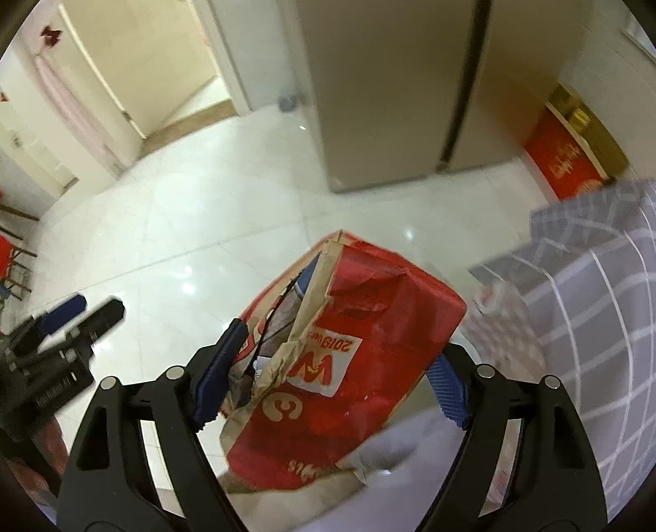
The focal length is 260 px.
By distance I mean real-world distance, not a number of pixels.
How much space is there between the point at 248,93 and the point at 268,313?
1408 millimetres

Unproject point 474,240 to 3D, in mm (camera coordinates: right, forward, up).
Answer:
(519, 802, 85)

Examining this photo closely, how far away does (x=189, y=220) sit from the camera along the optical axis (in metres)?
0.975

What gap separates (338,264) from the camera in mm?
85

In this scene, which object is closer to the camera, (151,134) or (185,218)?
(185,218)

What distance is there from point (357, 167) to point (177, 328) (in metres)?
0.863

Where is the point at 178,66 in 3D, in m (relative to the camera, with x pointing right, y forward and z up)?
(-1.067, 1.141, 1.381)

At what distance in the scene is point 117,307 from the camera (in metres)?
0.126

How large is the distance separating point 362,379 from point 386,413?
0.019m

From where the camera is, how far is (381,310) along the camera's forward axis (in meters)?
0.083

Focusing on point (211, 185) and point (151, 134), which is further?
point (151, 134)

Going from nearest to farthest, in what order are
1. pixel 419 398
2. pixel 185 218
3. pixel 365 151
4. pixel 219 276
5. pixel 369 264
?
1. pixel 369 264
2. pixel 419 398
3. pixel 365 151
4. pixel 219 276
5. pixel 185 218

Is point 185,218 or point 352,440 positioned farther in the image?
point 185,218

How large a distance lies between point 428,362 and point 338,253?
5.2 centimetres

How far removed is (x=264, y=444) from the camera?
0.084m

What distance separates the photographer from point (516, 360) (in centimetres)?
19.0

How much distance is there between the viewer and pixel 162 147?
3.972 ft

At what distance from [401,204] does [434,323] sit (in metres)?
0.865

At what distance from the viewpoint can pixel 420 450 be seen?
251 millimetres

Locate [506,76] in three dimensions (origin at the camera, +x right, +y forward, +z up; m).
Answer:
(0.528, 0.455, 0.552)

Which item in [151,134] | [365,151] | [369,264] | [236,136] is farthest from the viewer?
[151,134]

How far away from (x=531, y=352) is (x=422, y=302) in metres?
0.170

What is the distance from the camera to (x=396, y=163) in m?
0.795
